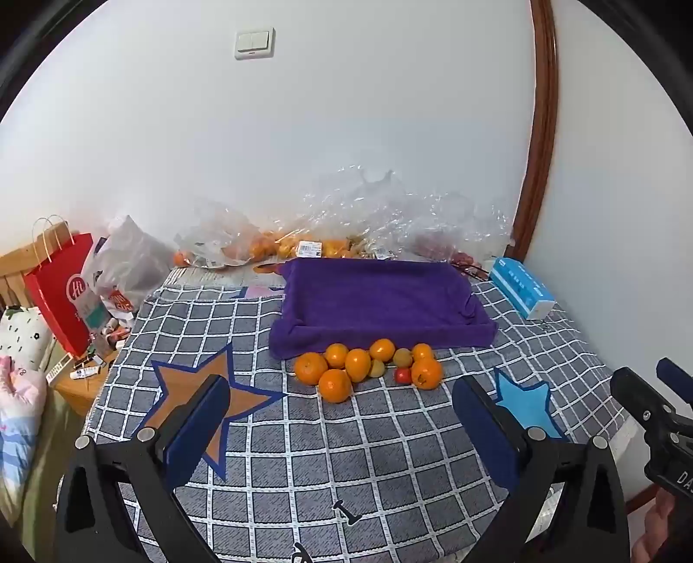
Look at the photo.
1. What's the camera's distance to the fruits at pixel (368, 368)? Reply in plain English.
The camera sees the fruits at pixel (368, 368) at a depth of 32 centimetres.
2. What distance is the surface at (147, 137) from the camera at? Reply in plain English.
The distance from the camera to the surface at (147, 137) is 43 centimetres.
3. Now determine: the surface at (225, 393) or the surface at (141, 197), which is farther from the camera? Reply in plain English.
From the camera's viewpoint, the farther of the surface at (225, 393) and the surface at (141, 197) is the surface at (141, 197).
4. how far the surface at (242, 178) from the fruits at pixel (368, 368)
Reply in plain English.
Measured in 3D, the distance from the surface at (242, 178) to the fruits at pixel (368, 368) is 51 centimetres.
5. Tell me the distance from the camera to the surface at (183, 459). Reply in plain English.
The estimated depth of the surface at (183, 459) from the camera is 6 centimetres.
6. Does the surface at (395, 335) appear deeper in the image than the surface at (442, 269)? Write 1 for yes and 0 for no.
0
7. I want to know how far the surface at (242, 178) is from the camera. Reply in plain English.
Looking through the camera, the surface at (242, 178) is about 55 centimetres away.
